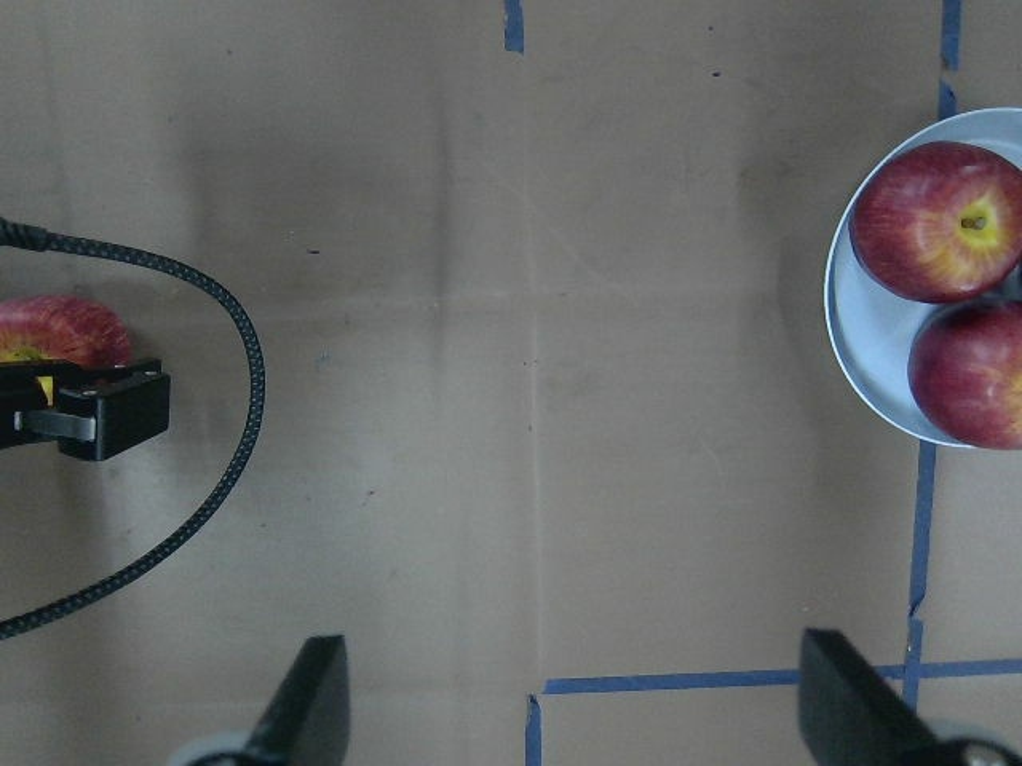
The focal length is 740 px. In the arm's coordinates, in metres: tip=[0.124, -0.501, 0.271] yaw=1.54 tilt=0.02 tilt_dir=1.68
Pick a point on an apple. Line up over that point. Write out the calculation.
Apple: at (934, 230)
Going straight down, the gripper lands at: (529, 437)
Error right in the image ≈ 0.190 m
Error up in the image ≈ 0.106 m
Image right, in the arm's axes = (cos(yaw), sin(yaw)) = (cos(1.54), sin(1.54)) = (0.031, 1.000)
Image up, in the arm's axes = (-sin(yaw), cos(yaw)) = (-1.000, 0.031)
Move = error right * image right + error up * image up = 0.190 * (0.031, 1.000) + 0.106 * (-1.000, 0.031) = (-0.100, 0.193) m
New position = tip + move = (0.124, -0.501) + (-0.100, 0.193) = (0.024, -0.308) m
Length of the move = sqrt((-0.100)^2 + 0.193^2) = 0.217 m
Lined up already (within 0.02 m)? 0.217 >= 0.02, so no
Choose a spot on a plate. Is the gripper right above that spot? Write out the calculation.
Plate: at (874, 326)
Going straight down, the gripper lands at: (529, 437)
Error right in the image ≈ 0.195 m
Error up in the image ≈ 0.060 m
Image right, in the arm's axes = (cos(yaw), sin(yaw)) = (cos(1.54), sin(1.54)) = (0.031, 1.000)
Image up, in the arm's axes = (-sin(yaw), cos(yaw)) = (-1.000, 0.031)
Move = error right * image right + error up * image up = 0.195 * (0.031, 1.000) + 0.060 * (-1.000, 0.031) = (-0.054, 0.197) m
New position = tip + move = (0.124, -0.501) + (-0.054, 0.197) = (0.070, -0.304) m
Length of the move = sqrt((-0.054)^2 + 0.197^2) = 0.204 m
Lined up (within 0.02 m)? 0.204 >= 0.02, so no
